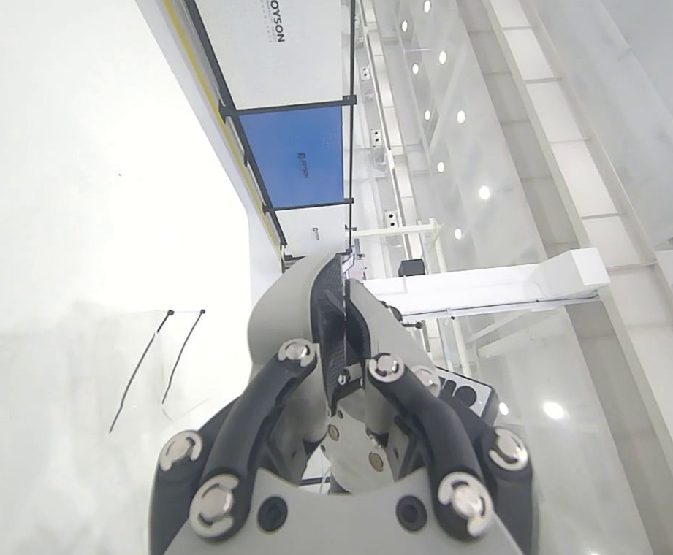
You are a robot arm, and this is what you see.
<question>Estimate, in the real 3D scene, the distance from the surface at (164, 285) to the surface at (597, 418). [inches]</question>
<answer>About 148.5 in, straight-line.</answer>
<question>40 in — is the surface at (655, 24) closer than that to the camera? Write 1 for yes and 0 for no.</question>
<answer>0</answer>
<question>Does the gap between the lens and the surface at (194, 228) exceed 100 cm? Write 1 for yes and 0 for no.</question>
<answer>0</answer>
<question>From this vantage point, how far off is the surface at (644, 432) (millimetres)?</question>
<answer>2516 mm.</answer>
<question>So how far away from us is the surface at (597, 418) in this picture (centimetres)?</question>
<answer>The depth is 289.1 cm.</answer>
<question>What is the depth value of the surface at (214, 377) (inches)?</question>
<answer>Maybe 19.3 in.</answer>
